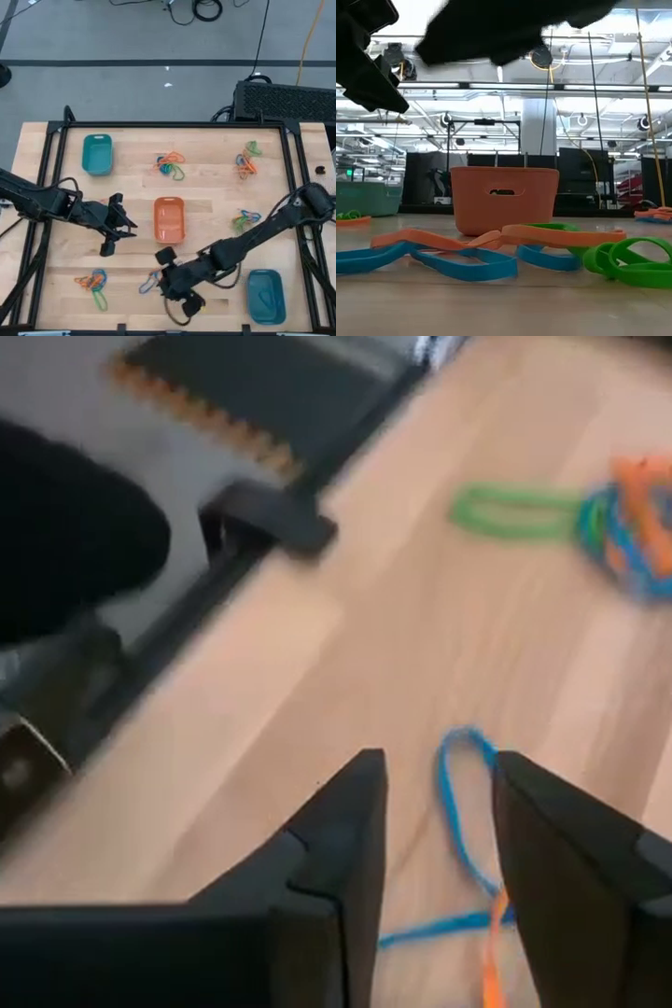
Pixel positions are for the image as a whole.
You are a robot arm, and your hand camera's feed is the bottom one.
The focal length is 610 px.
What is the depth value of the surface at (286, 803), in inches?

Around 8.5 in

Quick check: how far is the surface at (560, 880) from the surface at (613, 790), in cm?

Around 17.1 cm

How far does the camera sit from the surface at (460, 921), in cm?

Around 19.9 cm

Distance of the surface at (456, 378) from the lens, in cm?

Around 34.5 cm

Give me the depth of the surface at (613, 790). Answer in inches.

Around 8.9 in

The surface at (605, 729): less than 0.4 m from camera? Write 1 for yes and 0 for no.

1

